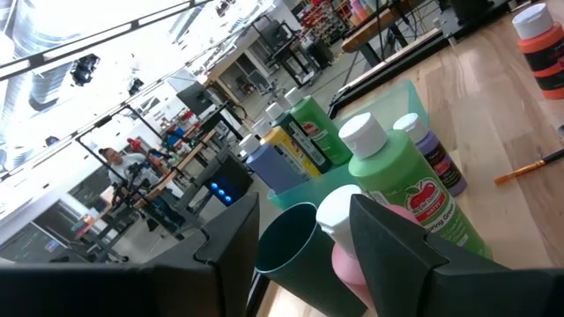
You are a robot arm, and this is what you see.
If motion from the red bottle at (x=539, y=31)'s position to the dark cup's position continued one more equal step, would it end up to the left or right of the dark cup?
left
To shift a digital zoom from framing the dark cup to framing the red bottle at (x=539, y=31), which horizontal direction must the view pan in the image, left or right?
right
